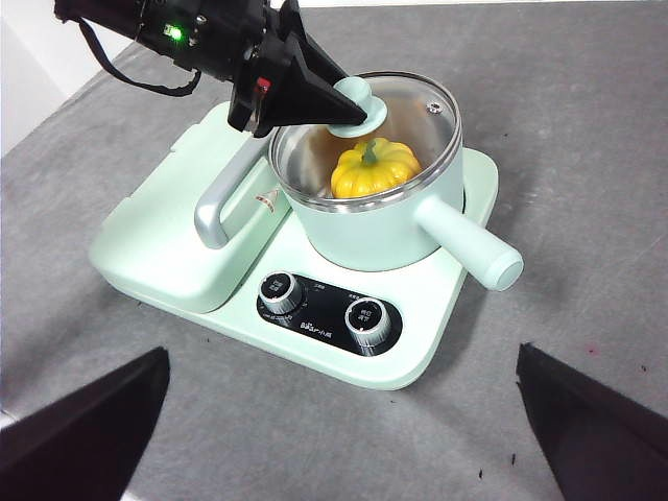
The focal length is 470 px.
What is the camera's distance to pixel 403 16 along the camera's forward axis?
768mm

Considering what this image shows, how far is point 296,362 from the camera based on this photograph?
39.0 cm

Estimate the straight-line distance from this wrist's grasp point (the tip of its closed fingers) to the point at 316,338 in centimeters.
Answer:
25.7

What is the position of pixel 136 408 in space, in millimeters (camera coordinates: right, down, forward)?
(-46, 36, 105)

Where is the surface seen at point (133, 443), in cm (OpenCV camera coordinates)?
(-4.6, 4.3, 10.5)

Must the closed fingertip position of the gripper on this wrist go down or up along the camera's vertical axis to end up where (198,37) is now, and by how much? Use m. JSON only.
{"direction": "up", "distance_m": 0.162}

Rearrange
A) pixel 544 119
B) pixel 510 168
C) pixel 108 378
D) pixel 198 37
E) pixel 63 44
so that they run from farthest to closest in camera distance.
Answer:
pixel 63 44
pixel 544 119
pixel 510 168
pixel 198 37
pixel 108 378

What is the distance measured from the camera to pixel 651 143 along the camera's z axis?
0.486 meters

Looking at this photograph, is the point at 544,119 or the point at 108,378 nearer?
the point at 108,378

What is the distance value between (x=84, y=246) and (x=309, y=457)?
0.417m

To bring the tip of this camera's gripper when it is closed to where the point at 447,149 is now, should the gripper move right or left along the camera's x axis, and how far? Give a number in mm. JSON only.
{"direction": "right", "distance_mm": 75}

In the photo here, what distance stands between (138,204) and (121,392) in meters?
0.426

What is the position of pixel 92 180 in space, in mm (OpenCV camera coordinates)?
(-367, -102, 695)

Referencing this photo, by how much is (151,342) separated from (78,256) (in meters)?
0.198

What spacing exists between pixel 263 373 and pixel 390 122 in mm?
253

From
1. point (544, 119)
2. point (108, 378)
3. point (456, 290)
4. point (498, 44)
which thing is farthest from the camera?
point (498, 44)

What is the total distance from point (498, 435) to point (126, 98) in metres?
0.792

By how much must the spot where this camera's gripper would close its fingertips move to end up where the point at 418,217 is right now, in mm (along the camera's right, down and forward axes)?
(56, -54, 234)

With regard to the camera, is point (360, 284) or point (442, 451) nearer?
point (442, 451)

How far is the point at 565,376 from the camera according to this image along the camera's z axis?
10.0 cm

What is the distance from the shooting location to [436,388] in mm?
387

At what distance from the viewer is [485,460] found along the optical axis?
1.136 feet

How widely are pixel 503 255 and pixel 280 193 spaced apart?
0.232m

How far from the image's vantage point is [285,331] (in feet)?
1.273

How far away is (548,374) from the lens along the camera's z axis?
10.2cm

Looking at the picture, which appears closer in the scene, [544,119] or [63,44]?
[544,119]

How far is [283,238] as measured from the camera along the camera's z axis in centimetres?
45.4
